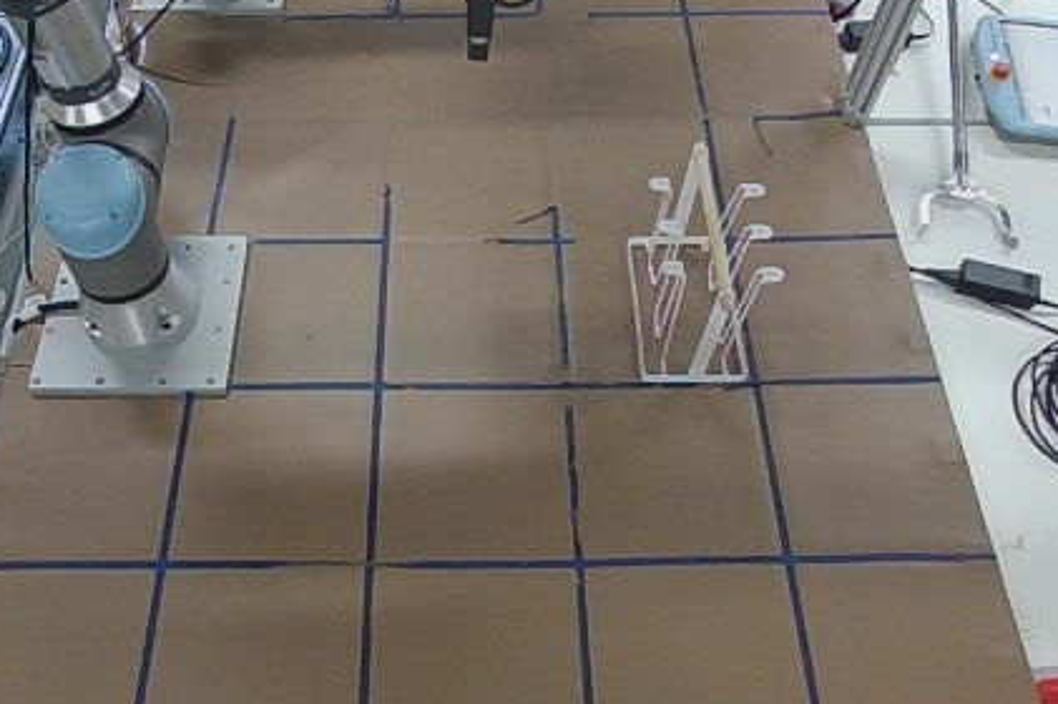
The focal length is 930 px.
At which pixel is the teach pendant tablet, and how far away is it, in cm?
(1046, 84), 151.7 cm
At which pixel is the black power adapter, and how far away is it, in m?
(986, 275), 1.325 m
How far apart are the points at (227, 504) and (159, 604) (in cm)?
13.7
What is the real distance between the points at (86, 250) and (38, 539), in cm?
33.9
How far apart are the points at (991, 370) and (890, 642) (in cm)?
48.3
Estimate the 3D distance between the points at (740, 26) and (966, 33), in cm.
41.2
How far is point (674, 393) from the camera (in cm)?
117.0
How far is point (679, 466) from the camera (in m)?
1.120
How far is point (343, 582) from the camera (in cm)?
105.1
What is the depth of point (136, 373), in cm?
118.0
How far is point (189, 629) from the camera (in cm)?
102.7
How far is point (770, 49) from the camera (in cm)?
149.1
